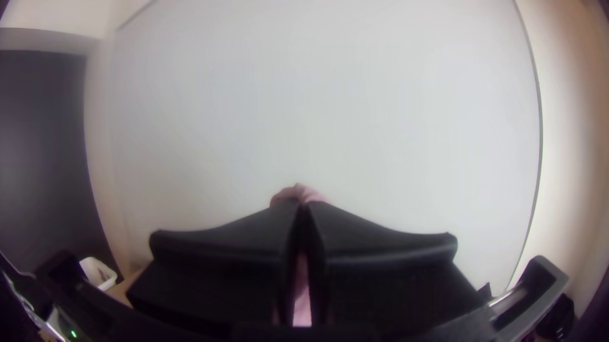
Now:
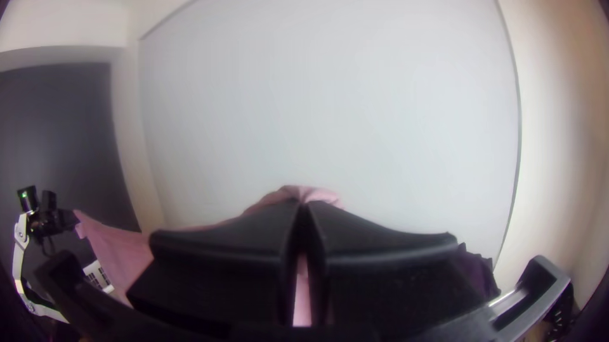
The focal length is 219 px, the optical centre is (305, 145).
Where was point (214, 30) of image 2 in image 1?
[191, 17]
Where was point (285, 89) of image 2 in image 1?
[269, 90]
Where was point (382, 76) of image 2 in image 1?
[396, 79]
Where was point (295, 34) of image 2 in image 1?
[287, 21]
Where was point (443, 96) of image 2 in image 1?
[467, 108]
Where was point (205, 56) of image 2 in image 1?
[178, 47]
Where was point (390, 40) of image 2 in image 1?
[406, 36]
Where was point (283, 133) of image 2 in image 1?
[262, 148]
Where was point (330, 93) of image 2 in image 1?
[327, 97]
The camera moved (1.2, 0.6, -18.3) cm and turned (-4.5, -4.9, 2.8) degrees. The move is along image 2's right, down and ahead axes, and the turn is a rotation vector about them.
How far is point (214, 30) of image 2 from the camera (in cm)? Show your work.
In image 1: (191, 17)
Lens distortion: too large to triangulate
Estimated depth ≈ 77.8 cm
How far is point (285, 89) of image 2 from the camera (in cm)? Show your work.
In image 1: (269, 90)
Lens distortion: small
Corrected for the turn = (269, 90) rotated by (4.5, 4.9, -2.8) degrees = (284, 73)
Parallax in y = 73 − 89 = -16 px
Pixels from centre = 73 − 145 = -72 px
Depth = (focal length × move down − pixels from centre × move ahead) / parallax = (219 × 0.6 − (-72) × (-18.3)) / (-16) = (131.4 − 1317.6) / (-16) = -1186.2 / (-16) = 74.1 cm
